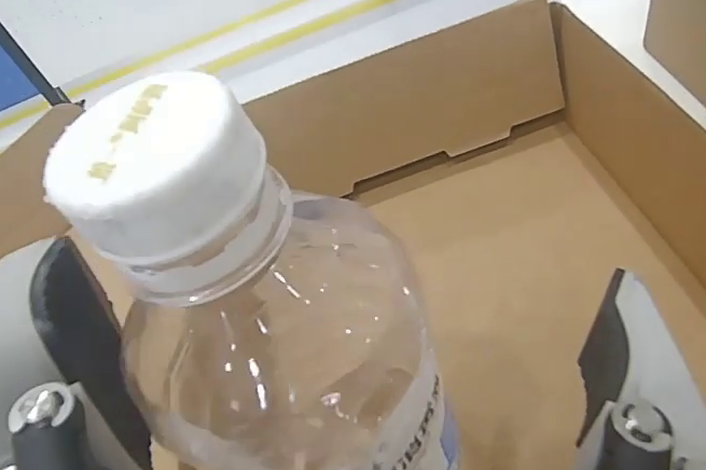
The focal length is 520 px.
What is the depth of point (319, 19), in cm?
210.8
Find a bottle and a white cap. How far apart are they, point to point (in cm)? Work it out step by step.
Bottle: pixel (278, 358), depth ≈ 9.0 cm
White cap: pixel (164, 164), depth ≈ 7.0 cm
Offset across the image ≈ 3.4 cm
Depth offset = 9.0 − 7.0 = 2.0 cm
Total distance = √(offset across the image² + depth offset²) = √(3.4² + 2.0²) = 3.9 cm
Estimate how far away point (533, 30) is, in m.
0.267
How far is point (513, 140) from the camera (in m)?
0.299
